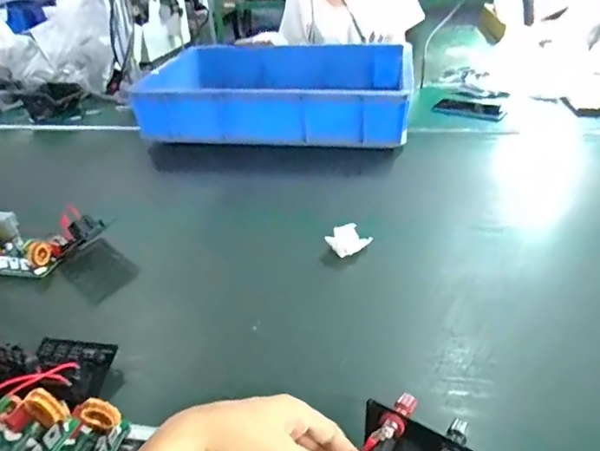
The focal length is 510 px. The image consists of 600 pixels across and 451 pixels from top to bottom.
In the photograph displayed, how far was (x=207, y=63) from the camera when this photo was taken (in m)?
1.40

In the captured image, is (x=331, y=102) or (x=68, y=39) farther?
(x=68, y=39)

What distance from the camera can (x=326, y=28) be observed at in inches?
62.22

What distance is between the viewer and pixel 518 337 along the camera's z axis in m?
1.79

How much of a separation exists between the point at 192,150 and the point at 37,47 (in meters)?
0.71

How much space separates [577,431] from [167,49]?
188.0cm

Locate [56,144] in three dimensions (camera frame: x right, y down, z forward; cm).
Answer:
(-62.8, -20.9, 131.8)

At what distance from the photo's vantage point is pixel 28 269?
77.3cm

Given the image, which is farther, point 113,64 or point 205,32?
point 205,32

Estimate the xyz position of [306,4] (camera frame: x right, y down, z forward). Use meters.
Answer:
(0.020, -0.668, 1.544)

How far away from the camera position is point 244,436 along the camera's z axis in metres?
0.36

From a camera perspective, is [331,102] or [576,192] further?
[576,192]

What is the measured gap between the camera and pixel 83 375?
571 millimetres

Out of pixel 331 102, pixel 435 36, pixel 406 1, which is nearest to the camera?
pixel 331 102

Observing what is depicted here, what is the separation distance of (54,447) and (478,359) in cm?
159.7

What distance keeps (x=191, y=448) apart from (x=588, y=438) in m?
1.75

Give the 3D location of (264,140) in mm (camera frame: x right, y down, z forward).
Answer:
(-75, -183, 1093)

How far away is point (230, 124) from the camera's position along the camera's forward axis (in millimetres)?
1082

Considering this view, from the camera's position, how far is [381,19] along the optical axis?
1.61m

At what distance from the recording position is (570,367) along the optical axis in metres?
1.72

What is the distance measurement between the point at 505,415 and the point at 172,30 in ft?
5.82

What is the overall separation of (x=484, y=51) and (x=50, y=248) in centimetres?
131.7

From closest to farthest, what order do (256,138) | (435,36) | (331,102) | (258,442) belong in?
(258,442) < (331,102) < (256,138) < (435,36)
